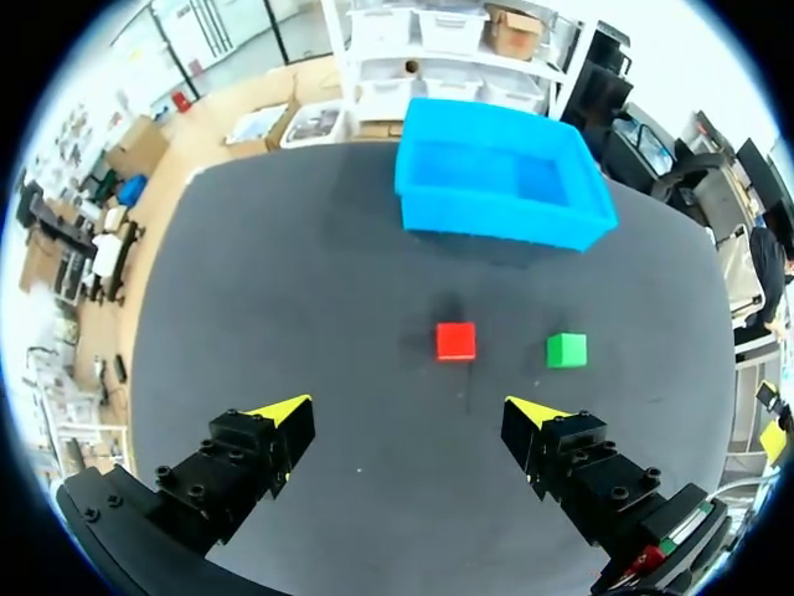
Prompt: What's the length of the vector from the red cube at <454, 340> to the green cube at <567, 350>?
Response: I'd say 10.9 cm.

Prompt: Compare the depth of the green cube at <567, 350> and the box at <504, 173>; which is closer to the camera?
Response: The green cube is closer.

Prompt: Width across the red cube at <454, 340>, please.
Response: Just about 3.3 cm.

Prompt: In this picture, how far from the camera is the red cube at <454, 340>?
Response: It's about 21.1 cm away.

